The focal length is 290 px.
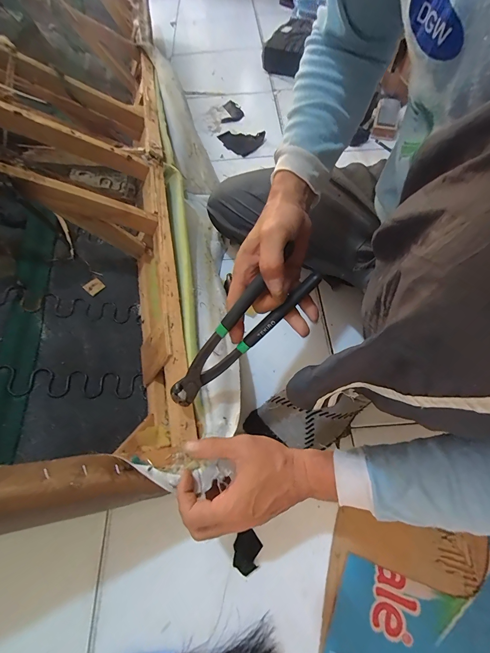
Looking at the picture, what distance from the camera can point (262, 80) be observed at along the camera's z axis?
1.325m

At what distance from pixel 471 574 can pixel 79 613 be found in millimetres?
536

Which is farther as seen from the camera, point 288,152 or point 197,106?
point 197,106

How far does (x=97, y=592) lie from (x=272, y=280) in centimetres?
48.7

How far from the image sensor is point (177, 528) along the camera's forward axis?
17.39 inches

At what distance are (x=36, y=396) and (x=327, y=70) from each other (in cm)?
56.5

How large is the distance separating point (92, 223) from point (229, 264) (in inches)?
11.60

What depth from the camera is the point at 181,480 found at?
0.320 metres

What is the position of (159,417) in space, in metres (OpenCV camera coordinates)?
(-0.129, 0.138, 0.444)

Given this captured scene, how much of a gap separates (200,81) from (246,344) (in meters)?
1.247

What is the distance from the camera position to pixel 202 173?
78.7 cm

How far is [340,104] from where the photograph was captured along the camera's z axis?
345 mm

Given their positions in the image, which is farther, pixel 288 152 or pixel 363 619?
pixel 363 619

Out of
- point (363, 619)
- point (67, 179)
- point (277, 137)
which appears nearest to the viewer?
point (363, 619)

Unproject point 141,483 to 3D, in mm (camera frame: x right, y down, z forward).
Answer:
(-111, 169, 316)

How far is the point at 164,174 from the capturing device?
62.6 centimetres

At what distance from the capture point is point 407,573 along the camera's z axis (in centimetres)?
40.4

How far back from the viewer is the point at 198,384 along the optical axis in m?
0.357

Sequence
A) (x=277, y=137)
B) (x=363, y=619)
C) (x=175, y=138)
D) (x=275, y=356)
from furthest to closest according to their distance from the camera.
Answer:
(x=277, y=137)
(x=175, y=138)
(x=275, y=356)
(x=363, y=619)

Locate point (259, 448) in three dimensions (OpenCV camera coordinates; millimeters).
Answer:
(16, 137, 328)

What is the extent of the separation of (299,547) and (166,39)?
191.1 cm

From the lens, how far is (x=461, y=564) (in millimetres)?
409

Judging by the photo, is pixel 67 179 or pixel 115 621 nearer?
pixel 115 621
